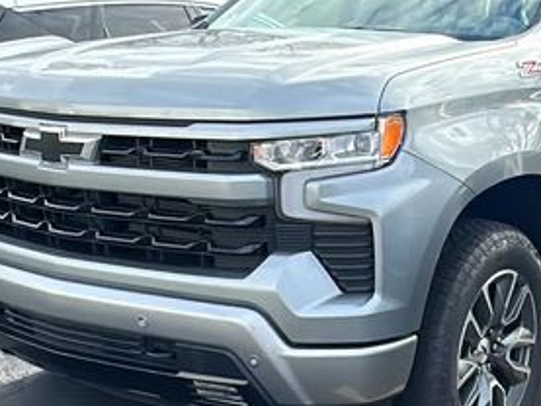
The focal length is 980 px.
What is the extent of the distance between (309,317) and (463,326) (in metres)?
0.62

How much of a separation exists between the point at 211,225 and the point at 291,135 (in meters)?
0.36

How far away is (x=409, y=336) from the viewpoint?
2.96 meters

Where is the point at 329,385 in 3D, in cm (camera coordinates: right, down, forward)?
(17, 53, 284)

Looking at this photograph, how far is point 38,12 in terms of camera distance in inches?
241

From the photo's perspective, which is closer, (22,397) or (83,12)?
(22,397)

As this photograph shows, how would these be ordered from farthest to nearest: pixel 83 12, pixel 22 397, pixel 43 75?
pixel 83 12, pixel 22 397, pixel 43 75

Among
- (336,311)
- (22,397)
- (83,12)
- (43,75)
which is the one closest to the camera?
(336,311)

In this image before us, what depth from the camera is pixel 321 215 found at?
2.84m

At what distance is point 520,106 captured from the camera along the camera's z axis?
11.4 ft

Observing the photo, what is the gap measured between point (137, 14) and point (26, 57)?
9.85ft

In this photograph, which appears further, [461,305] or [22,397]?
[22,397]

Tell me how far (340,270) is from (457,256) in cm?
51

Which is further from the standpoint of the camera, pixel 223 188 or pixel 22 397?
pixel 22 397

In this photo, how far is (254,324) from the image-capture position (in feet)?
9.17

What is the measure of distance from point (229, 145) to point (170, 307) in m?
0.50

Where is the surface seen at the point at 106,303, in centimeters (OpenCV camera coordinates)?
(-48, 30, 301)

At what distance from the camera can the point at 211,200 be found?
2.89 m

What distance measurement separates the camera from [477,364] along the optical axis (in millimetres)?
3338

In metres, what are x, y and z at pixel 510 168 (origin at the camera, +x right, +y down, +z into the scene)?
(0.83, -0.12, 3.31)

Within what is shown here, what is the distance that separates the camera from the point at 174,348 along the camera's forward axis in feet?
9.60

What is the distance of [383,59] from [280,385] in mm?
1145

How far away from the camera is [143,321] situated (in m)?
2.94
